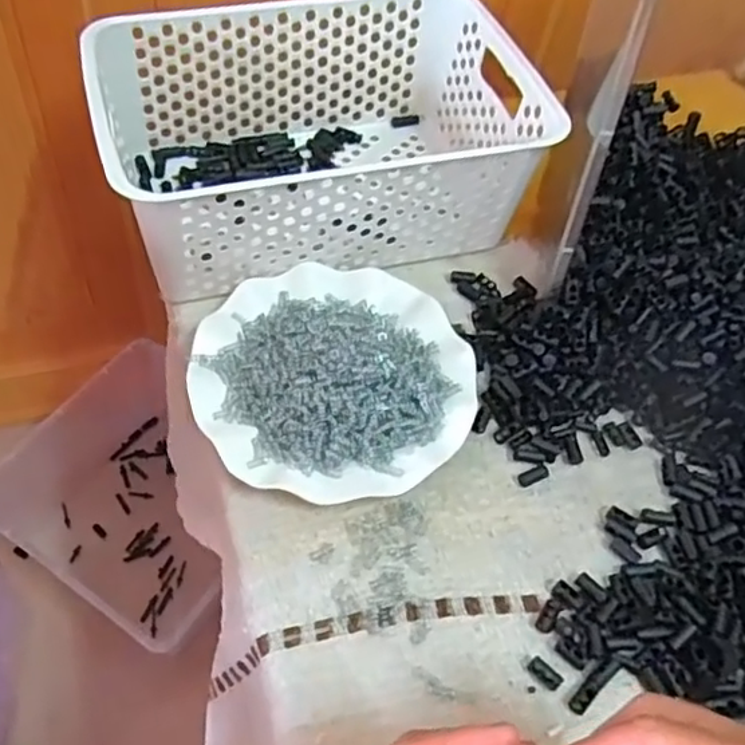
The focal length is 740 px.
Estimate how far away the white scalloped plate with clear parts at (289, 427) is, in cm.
48.4
